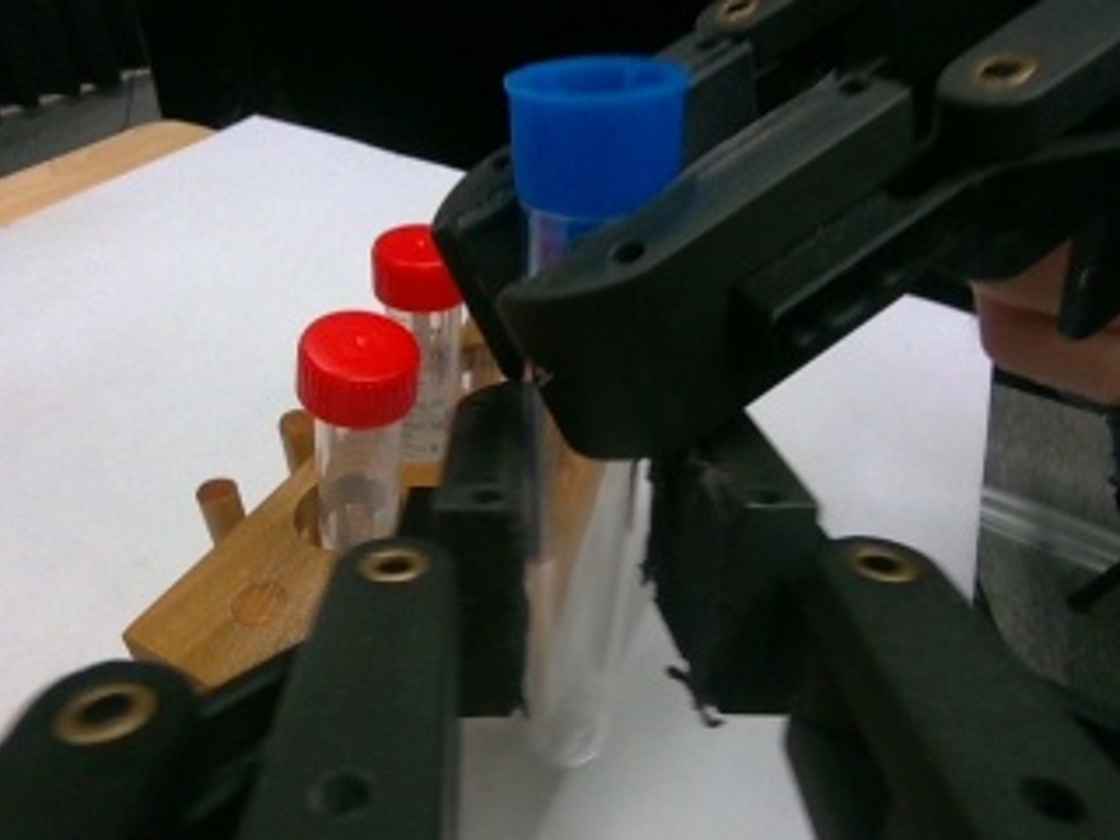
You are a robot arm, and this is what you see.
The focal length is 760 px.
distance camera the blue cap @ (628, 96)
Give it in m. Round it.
0.06 m

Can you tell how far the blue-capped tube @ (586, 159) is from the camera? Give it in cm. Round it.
6 cm

